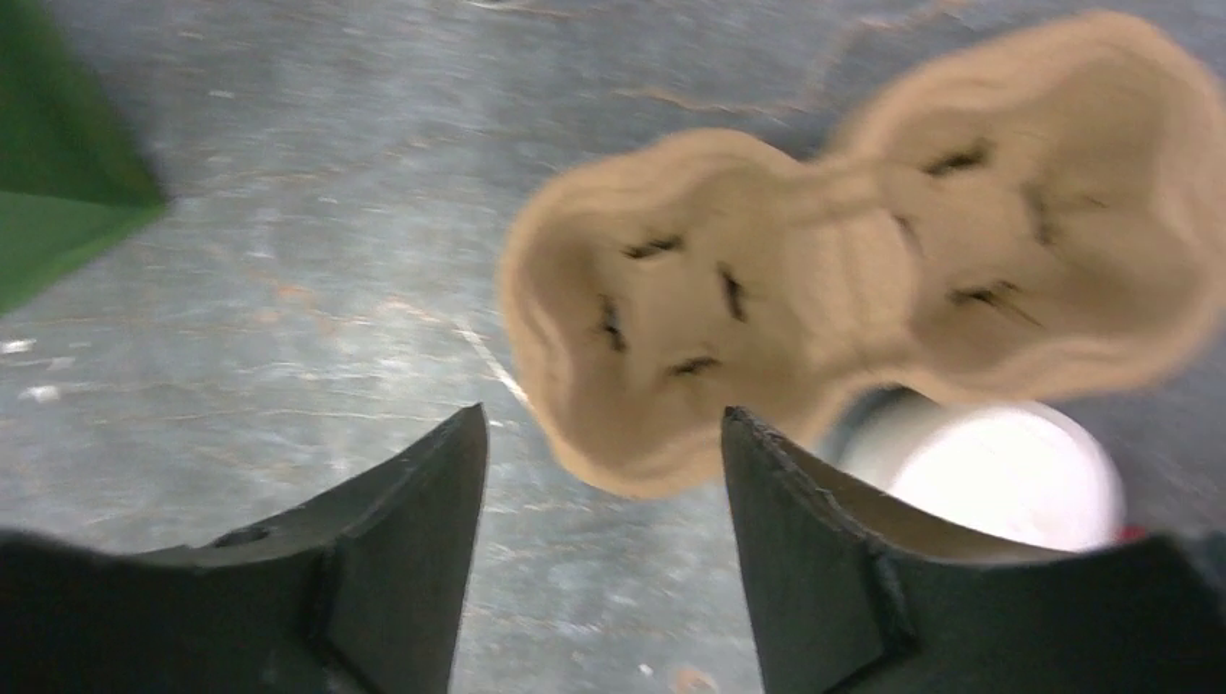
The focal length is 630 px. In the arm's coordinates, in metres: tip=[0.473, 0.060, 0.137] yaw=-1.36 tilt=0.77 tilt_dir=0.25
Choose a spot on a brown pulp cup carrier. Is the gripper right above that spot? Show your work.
Brown pulp cup carrier: pixel (972, 260)
Spot straight below the gripper: (612, 370)
Error right in the picture ≈ 0.128 m
Error up in the picture ≈ 0.040 m
Picture right, in the arm's axes = (cos(yaw), sin(yaw)) = (cos(-1.36), sin(-1.36)) = (0.209, -0.978)
Picture up, in the arm's axes = (-sin(yaw), cos(yaw)) = (0.978, 0.209)
Move = error right × picture right + error up × picture up = 0.128 × (0.209, -0.978) + 0.040 × (0.978, 0.209) = (0.066, -0.117) m
New position = tip + move = (0.473, 0.060) + (0.066, -0.117) = (0.539, -0.057) m
Distance to move = √(0.066² + (-0.117)²) = 0.134 m
Lined up (within 0.02 m)? 0.134 ≥ 0.02, so no
